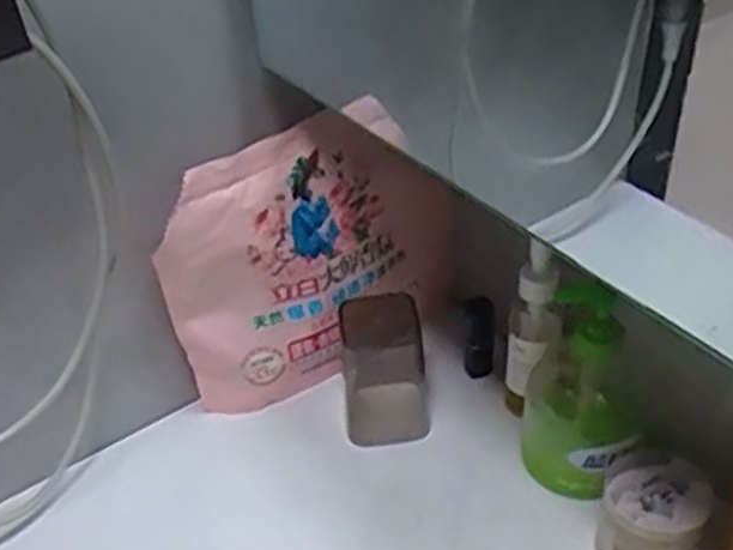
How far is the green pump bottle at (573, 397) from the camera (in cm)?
58.9
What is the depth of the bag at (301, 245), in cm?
66.3
